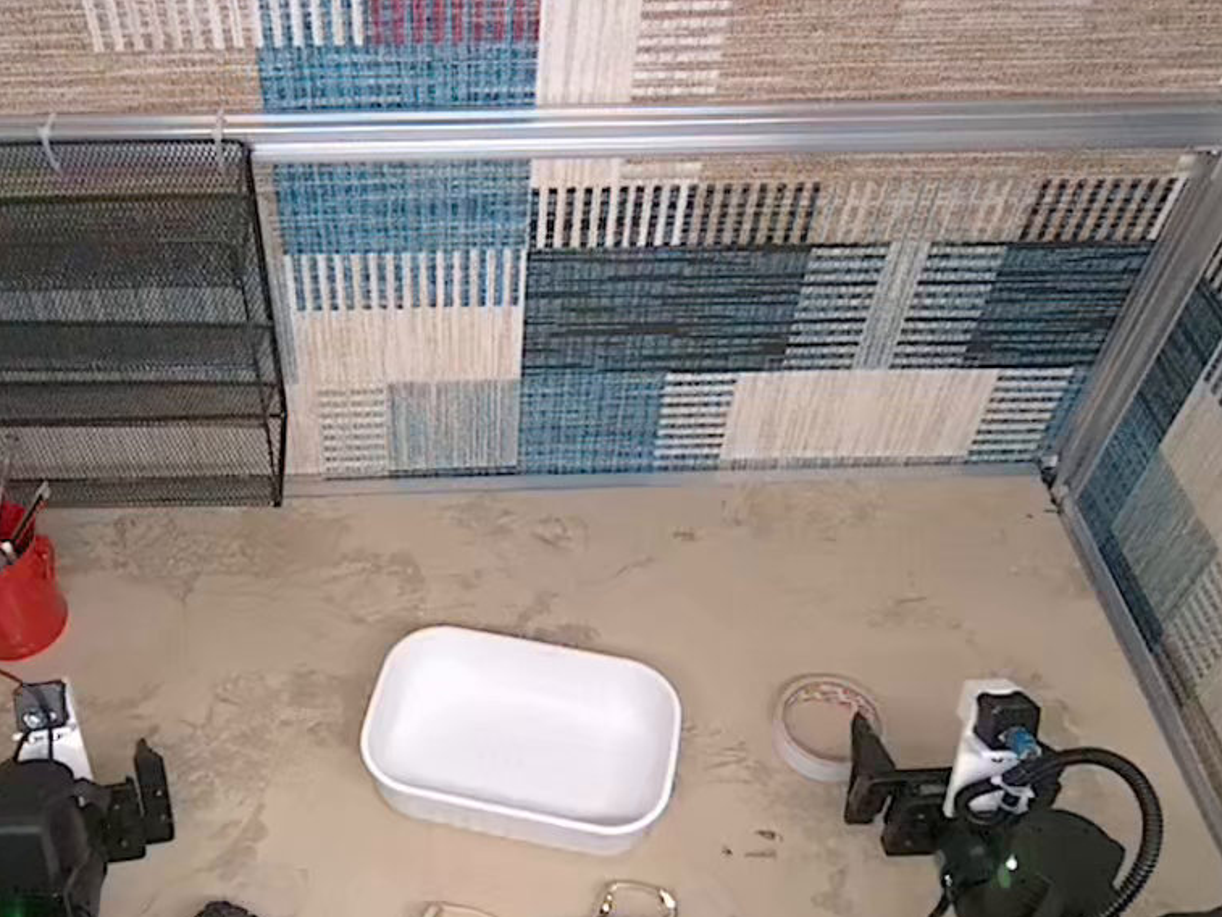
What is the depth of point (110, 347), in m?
1.136
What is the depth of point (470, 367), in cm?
116.5
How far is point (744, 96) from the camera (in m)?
0.959
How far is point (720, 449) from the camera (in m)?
1.254
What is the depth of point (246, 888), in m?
0.966
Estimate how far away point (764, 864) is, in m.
0.974
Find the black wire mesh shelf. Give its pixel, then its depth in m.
(71, 312), 1.116 m
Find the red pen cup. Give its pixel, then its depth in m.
(13, 607), 1.102 m
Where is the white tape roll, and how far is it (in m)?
(811, 717), 1.044 m
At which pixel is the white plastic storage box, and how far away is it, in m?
(517, 741), 1.030 m
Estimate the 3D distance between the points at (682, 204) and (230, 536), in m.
0.518
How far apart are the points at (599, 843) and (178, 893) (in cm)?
33.4
